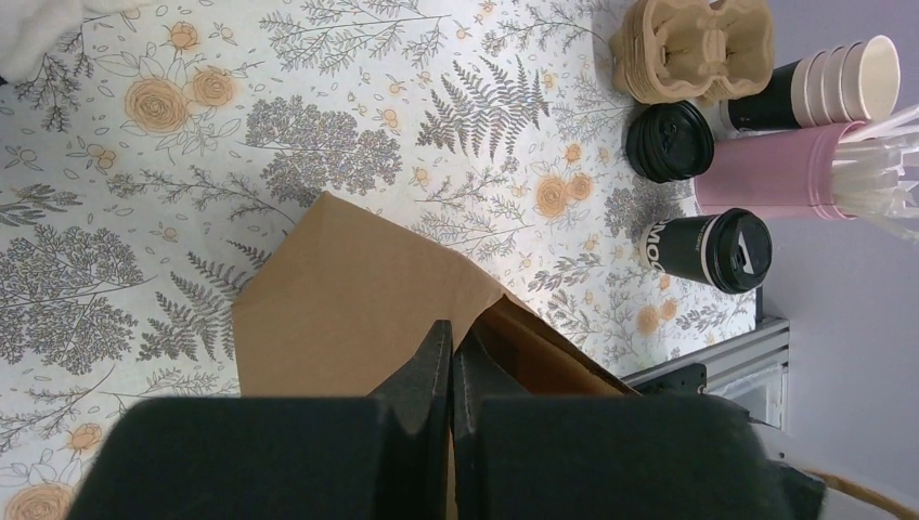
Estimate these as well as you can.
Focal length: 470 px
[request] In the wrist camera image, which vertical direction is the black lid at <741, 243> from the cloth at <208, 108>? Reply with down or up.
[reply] Down
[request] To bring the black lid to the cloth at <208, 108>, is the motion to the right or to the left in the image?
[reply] Left
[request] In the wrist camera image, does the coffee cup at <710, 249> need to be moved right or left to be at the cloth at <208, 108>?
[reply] Left
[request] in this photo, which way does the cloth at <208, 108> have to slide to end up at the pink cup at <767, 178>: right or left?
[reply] Right
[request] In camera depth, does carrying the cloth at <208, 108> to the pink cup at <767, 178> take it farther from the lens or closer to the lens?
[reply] Farther
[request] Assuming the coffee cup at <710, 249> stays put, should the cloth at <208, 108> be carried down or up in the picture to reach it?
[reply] Down
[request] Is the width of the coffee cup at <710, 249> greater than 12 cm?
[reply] No
